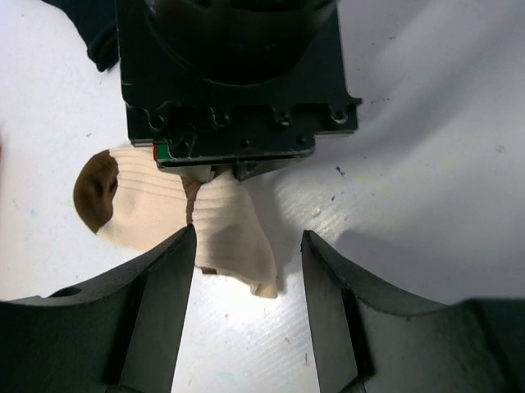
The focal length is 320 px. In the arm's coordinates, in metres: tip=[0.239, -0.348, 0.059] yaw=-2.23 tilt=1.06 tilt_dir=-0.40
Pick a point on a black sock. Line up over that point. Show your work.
Black sock: pixel (93, 16)
Where the gripper would land: (285, 237)
Gap right in the picture: about -0.160 m
Gap up in the picture: about 0.179 m
Picture right, in the arm's axes = (cos(yaw), sin(yaw)) = (cos(-2.23), sin(-2.23)) = (-0.612, -0.790)
Picture up, in the arm's axes = (-sin(yaw), cos(yaw)) = (0.790, -0.612)
Move = gap right * picture right + gap up * picture up = -0.160 * (-0.612, -0.790) + 0.179 * (0.790, -0.612) = (0.239, 0.017) m
Target = tip + move = (0.239, -0.348) + (0.239, 0.017) = (0.478, -0.331) m
Distance to move = sqrt(0.239^2 + 0.017^2) = 0.240 m
Lined up already (within 0.02 m)? 0.240 >= 0.02, so no
